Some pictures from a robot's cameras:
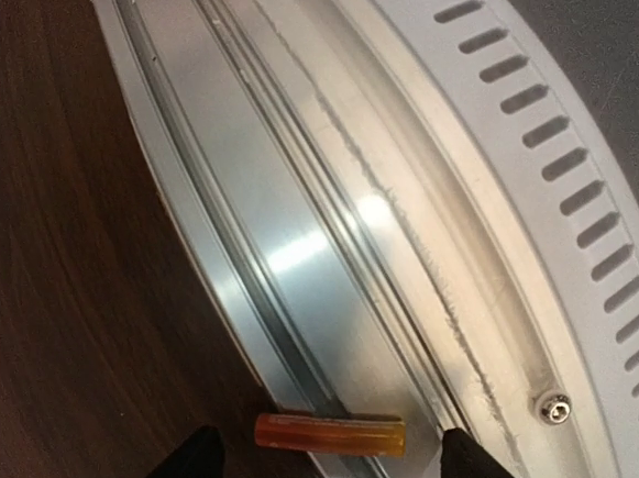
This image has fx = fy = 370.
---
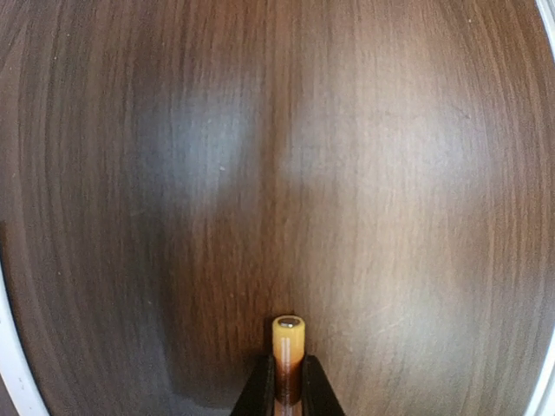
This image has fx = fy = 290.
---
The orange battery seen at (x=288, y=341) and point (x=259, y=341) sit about 1.5cm from each other.
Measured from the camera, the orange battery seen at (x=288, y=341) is 8.6cm away.
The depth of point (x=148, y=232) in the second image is 9.2cm.
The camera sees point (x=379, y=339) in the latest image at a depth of 9.8cm.
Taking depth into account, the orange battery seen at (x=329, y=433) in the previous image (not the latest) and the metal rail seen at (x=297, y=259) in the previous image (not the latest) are 5.1cm apart.
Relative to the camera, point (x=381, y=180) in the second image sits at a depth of 9.4cm.
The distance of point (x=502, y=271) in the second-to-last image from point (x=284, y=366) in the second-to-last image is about 6.8cm.
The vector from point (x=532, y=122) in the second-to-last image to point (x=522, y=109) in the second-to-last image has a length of 0.5cm.
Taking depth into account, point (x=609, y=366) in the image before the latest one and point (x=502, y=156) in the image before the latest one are 7.3cm apart.
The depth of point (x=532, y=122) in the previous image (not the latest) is 9.2cm.
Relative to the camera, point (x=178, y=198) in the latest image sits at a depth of 9.2cm.
